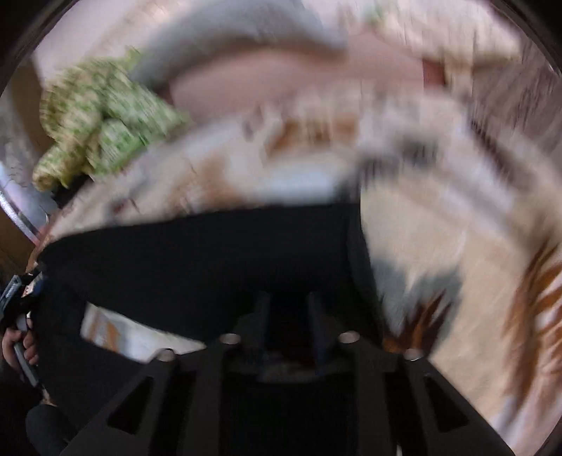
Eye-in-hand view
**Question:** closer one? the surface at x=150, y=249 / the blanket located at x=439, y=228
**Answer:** the blanket located at x=439, y=228

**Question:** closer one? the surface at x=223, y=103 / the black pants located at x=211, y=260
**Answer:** the black pants located at x=211, y=260

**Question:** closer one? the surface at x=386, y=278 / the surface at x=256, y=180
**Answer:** the surface at x=386, y=278

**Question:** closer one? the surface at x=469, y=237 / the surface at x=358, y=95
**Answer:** the surface at x=469, y=237

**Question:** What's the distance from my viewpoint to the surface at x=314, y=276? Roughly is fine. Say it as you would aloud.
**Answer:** thirteen centimetres

